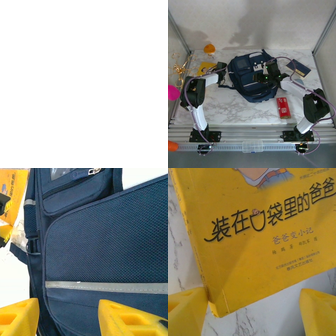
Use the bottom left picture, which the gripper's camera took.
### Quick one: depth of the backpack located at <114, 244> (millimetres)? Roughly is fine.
Approx. 153 millimetres

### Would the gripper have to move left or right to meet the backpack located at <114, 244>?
Right

